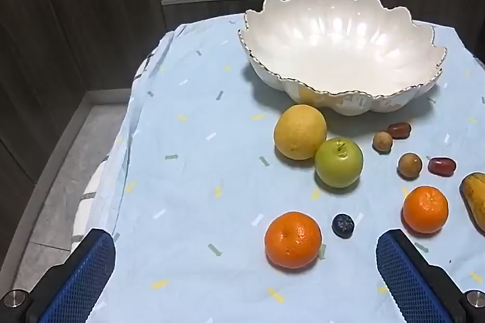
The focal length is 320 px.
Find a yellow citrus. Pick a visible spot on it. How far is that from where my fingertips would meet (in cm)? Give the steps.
Where the fingertips would meet: at (245, 225), depth ≈ 13.1 cm
Yellow citrus: at (300, 131), depth ≈ 30.7 cm
Forward = object depth - fingertip depth = 30.7 - 13.1 = 17.6 cm
Right of the fingertips ≈ 5.3 cm
Down from the fingertips ≈ -4.5 cm
Total distance = √(forward² + right² + down²) = √(17.6² + 5.3² + (-4.5)²) = 18.9 cm
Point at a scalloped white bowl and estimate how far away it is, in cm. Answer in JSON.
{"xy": [341, 48], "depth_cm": 47.5}
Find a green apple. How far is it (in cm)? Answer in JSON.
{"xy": [339, 162], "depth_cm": 28.6}
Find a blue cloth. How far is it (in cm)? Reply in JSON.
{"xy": [171, 183], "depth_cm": 32.4}
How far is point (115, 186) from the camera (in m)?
0.323
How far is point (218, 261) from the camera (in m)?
0.264
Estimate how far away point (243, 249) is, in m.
0.272
